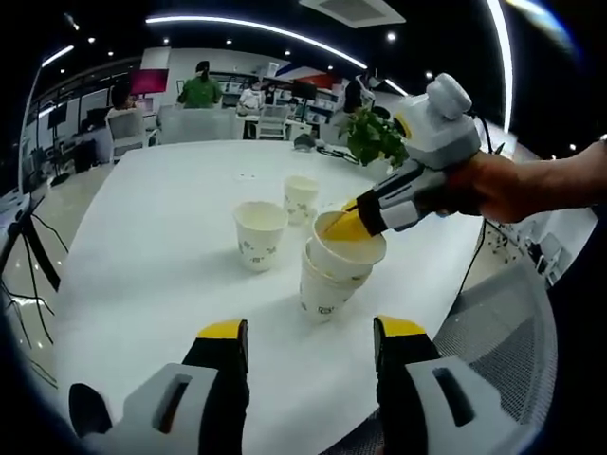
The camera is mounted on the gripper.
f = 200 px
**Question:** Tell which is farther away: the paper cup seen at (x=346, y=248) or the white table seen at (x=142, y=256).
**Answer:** Looks like the white table.

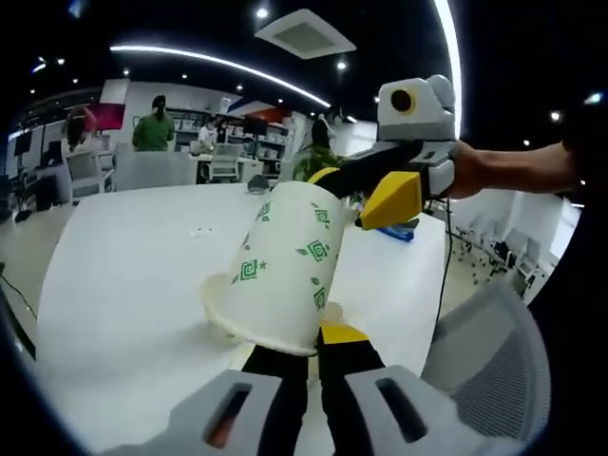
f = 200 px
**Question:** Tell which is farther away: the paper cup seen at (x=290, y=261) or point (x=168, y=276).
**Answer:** Looks like point (x=168, y=276).

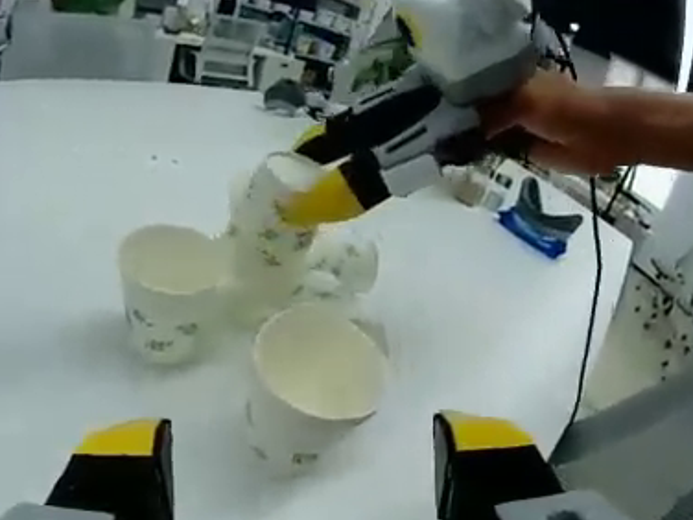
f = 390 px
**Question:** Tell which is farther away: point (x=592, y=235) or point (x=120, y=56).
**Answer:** Looks like point (x=592, y=235).

